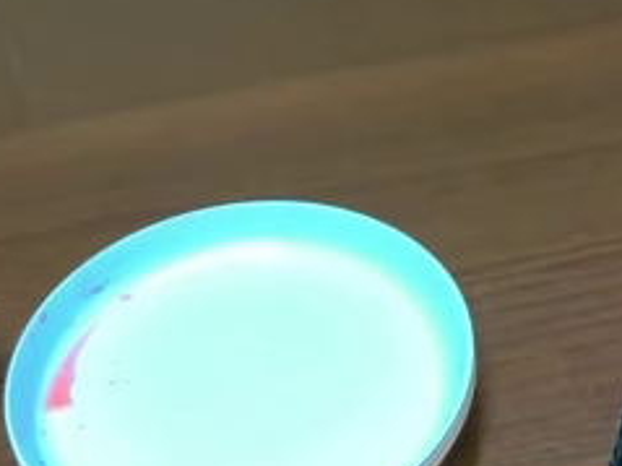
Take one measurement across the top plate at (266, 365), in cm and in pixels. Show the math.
Physical span ~ 18.0 cm
Opposite edges: (6, 390), (474, 390)
Apparent span = 474 - 6 = 468 px
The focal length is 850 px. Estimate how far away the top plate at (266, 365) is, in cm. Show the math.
Distance = focal length * physical span / apparent span = 850 * 18.0 / 468 = 32.7 cm
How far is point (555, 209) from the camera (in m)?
0.413
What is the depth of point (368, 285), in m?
0.369
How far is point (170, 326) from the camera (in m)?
0.378
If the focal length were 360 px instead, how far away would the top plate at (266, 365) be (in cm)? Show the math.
Distance = focal length * physical span / apparent span = 360 * 18.0 / 468 = 13.8 cm
